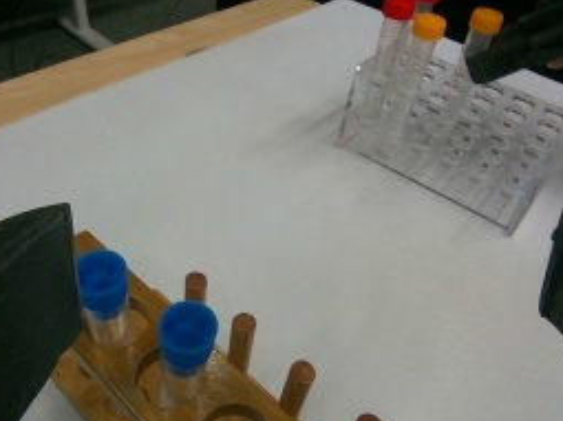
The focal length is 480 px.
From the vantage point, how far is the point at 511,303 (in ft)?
1.021

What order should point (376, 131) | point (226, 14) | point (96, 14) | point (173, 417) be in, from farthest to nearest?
point (96, 14)
point (226, 14)
point (376, 131)
point (173, 417)

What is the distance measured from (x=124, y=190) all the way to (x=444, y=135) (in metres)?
0.235

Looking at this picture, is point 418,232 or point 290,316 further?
point 418,232

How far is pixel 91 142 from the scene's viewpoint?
0.376 m

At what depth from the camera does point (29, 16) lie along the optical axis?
1.821m

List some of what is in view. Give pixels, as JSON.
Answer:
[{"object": "clear rack", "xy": [504, 162]}]

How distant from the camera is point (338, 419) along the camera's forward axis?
0.793 ft

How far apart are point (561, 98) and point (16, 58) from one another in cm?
166.1

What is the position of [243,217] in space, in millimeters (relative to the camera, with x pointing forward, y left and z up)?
(337, 27, -5)

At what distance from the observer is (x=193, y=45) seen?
0.553 metres

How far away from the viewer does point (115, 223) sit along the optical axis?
0.317m

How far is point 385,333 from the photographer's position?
28.2 cm

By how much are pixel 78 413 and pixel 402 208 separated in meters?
0.254

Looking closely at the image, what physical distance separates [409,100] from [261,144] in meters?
0.123

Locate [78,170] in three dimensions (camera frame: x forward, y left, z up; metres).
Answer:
(0.348, 0.150, 0.029)

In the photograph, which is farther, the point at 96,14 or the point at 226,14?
the point at 96,14

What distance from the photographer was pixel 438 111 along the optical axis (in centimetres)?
34.6
